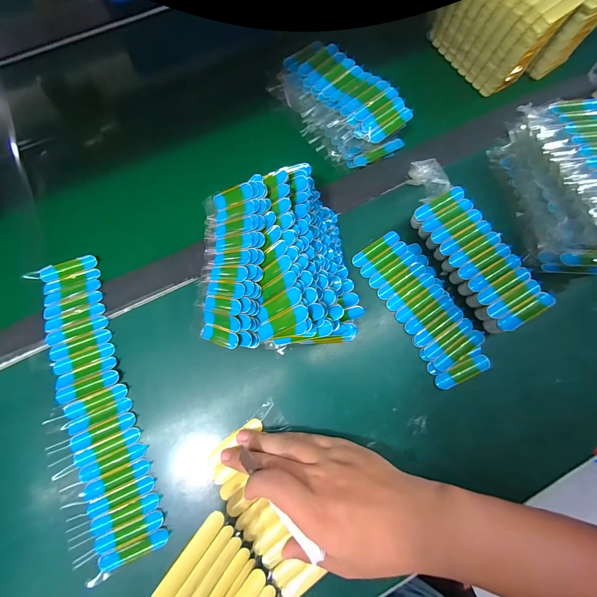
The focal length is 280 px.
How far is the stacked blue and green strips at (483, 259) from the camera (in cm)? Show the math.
Opposite edges: (436, 197), (525, 322)
Physical size: about 16.8 cm
Apparent size = sqrt((525 - 436)^2 + (322 - 197)^2) = 153 px
Distance = focal length * physical size / apparent size = 280 * 16.8 / 153 = 30.7 cm
